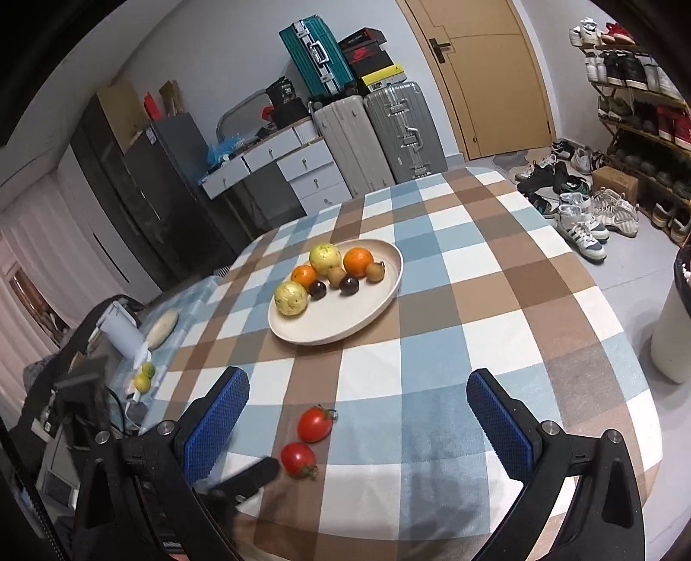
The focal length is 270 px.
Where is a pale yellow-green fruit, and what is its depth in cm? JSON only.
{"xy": [289, 294], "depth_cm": 36.1}
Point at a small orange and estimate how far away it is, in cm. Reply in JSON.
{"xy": [358, 258], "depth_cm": 37.6}
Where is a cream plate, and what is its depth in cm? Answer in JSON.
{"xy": [337, 316], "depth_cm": 35.2}
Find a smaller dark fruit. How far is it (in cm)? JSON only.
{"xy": [318, 289], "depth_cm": 38.7}
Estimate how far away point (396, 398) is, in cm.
23.7
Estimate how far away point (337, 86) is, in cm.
124.6
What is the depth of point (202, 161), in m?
1.918
